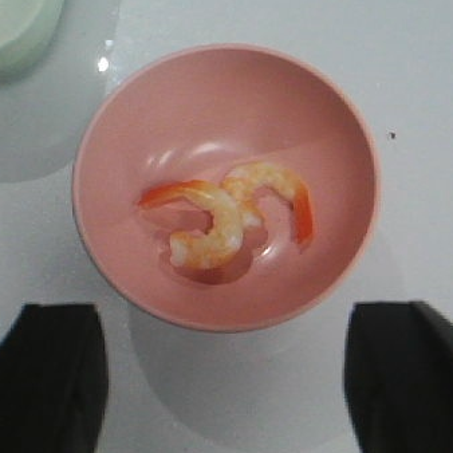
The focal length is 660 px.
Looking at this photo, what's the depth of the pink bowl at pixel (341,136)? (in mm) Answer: about 316 mm
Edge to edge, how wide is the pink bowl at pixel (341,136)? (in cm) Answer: about 14 cm
